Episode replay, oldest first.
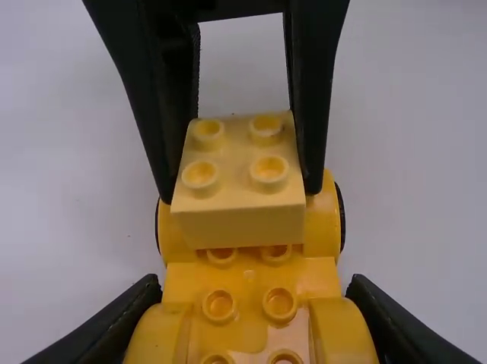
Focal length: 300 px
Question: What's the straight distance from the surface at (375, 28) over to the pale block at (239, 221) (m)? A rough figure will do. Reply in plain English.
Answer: They're about 0.22 m apart.

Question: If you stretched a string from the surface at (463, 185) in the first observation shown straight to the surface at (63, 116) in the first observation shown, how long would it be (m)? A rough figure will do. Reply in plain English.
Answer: Around 0.22 m, point to point.

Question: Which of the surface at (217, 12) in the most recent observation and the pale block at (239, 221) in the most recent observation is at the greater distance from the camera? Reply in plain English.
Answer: The surface at (217, 12) in the most recent observation, by depth.

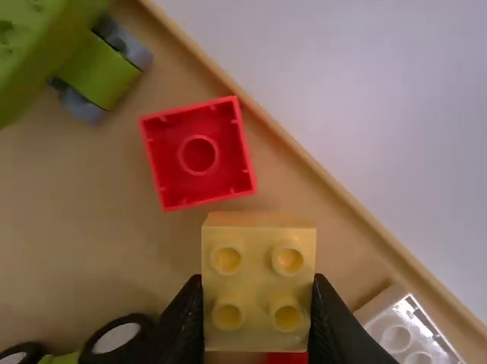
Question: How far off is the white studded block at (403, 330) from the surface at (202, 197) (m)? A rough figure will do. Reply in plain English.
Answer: Roughly 0.10 m in a straight line.

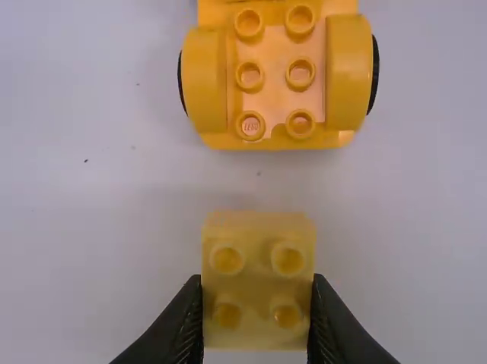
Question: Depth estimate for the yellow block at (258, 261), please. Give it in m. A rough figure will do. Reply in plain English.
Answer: Estimated at 0.09 m.

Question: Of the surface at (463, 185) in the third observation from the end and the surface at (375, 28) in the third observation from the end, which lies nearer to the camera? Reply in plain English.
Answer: The surface at (463, 185) in the third observation from the end is the nearer one.

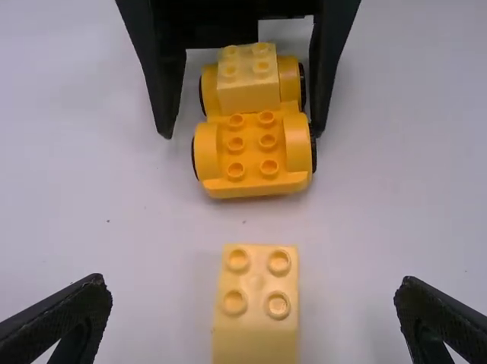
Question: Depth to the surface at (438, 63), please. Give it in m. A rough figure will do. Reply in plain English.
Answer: 0.19 m.

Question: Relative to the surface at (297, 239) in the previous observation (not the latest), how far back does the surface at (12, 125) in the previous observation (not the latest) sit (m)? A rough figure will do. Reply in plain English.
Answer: By about 0.05 m.

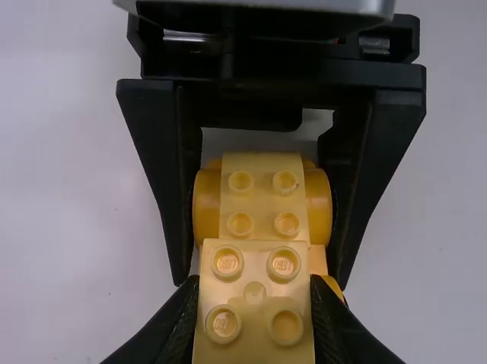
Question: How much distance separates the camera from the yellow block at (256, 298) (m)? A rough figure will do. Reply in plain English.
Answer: The camera is 0.09 m from the yellow block at (256, 298).

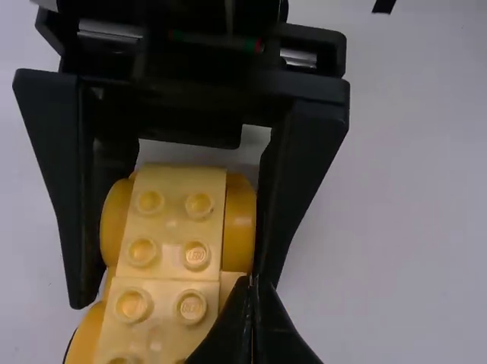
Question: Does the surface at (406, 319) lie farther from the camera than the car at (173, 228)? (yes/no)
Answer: yes

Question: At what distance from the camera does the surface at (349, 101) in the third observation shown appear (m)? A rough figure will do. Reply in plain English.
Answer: It's 0.09 m away.

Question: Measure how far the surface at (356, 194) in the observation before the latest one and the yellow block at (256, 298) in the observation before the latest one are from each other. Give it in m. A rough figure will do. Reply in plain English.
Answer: It's about 0.05 m.

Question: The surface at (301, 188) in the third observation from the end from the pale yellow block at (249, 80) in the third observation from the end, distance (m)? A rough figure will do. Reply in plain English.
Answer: 0.06 m

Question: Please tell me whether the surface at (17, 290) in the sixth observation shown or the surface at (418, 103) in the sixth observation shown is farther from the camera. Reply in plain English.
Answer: The surface at (418, 103) in the sixth observation shown is deeper.

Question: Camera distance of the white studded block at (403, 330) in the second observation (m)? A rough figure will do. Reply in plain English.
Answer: Estimated at 0.12 m.

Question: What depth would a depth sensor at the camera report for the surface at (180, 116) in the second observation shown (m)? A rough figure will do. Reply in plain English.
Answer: About 0.10 m.

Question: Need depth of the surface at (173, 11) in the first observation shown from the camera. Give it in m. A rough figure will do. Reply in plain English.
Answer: The surface at (173, 11) in the first observation shown sits about 0.09 m away.

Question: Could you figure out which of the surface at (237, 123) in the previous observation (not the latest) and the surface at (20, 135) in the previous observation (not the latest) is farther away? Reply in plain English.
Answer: the surface at (20, 135) in the previous observation (not the latest)

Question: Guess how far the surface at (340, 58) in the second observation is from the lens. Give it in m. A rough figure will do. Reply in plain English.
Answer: It's about 0.12 m away.

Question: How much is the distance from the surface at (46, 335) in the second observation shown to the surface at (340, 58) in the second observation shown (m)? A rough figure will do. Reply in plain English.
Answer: About 0.17 m, straight-line.

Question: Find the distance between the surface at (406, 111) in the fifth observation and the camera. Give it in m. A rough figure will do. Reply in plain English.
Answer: Roughly 0.10 m.

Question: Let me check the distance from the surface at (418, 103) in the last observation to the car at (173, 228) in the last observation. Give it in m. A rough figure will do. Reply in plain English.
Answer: ~0.19 m

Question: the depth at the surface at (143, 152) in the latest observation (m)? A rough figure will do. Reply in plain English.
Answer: I'd estimate 0.17 m.

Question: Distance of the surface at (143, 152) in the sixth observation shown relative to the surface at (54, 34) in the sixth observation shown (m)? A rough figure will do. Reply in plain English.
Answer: Around 0.08 m, point to point.

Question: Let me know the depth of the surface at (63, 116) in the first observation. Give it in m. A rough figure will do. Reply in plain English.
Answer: It's 0.18 m away.

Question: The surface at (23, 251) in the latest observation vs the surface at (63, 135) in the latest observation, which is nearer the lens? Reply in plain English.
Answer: The surface at (63, 135) in the latest observation, it seems.

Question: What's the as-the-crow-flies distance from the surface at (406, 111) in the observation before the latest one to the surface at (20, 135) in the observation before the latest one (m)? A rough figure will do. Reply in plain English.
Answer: Straight line: 0.21 m.

